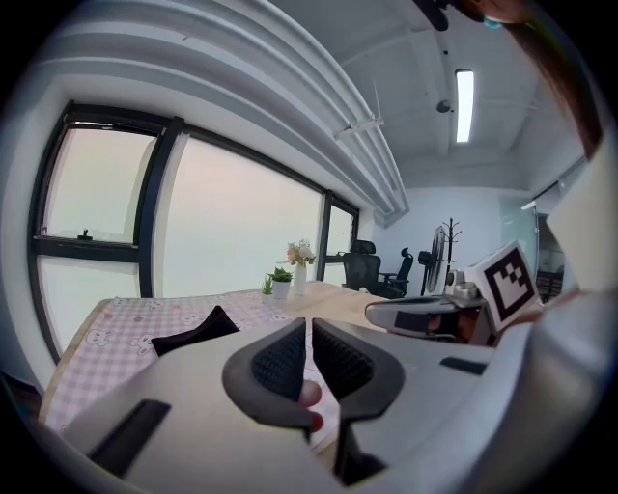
The depth at the surface at [294, 146] is 1.0 m.
The straight-line distance between the surface at [407, 141] and the surface at [392, 330] is 3.6 m.
Measured point to point, the surface at [294, 146] and the surface at [330, 203] are 1.0 m apart.
The surface at [407, 141] appears at a camera distance of 2.3 m.
The camera sees the surface at [330, 203] at a depth of 1.9 m.
How much farther the surface at [392, 126] is than the surface at [392, 330] from the camera: 1.9 m.
The camera sees the surface at [412, 191] at a depth of 2.7 m.
The camera sees the surface at [386, 235] at a depth of 3.0 m.
